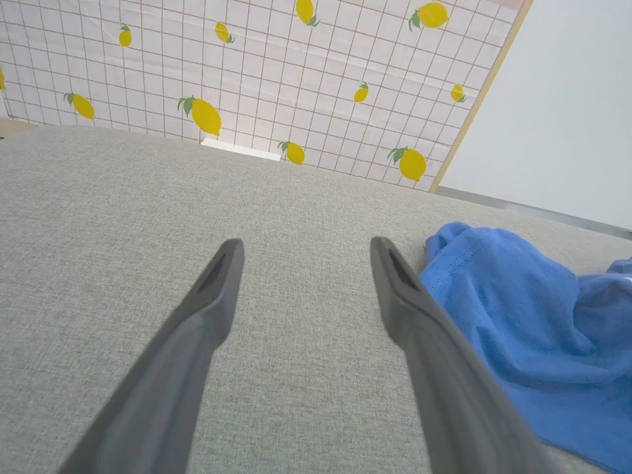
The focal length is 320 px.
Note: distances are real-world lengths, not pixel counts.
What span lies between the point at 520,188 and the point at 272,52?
99.6 cm

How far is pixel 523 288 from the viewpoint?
223 mm

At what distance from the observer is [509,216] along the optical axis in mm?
441

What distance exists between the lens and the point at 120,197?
0.862 feet

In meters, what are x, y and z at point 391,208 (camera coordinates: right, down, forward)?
(0.084, -0.033, 0.363)

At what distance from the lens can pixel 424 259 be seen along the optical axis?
295 mm

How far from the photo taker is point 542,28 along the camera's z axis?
877mm

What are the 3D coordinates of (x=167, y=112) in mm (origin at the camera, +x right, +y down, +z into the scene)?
(-400, -337, 826)

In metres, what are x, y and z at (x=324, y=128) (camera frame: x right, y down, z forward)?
(0.024, -0.296, 0.857)

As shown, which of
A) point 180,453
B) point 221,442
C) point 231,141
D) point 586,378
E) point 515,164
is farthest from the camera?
point 515,164

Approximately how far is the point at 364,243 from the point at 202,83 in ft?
2.337

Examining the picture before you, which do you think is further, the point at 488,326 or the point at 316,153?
the point at 316,153

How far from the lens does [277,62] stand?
75.5 centimetres

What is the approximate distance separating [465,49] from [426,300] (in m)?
0.868

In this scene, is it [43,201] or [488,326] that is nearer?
[488,326]

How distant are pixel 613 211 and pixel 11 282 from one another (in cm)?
172.1

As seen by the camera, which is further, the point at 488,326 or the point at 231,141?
the point at 231,141

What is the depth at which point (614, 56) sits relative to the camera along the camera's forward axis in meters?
0.920

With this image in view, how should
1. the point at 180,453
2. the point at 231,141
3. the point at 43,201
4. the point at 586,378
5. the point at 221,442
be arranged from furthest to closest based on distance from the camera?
the point at 231,141
the point at 43,201
the point at 586,378
the point at 221,442
the point at 180,453

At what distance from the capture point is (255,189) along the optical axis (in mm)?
323

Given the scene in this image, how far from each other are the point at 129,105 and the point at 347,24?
1.960ft

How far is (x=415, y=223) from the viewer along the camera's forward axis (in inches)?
13.63

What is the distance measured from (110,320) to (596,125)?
1410 mm
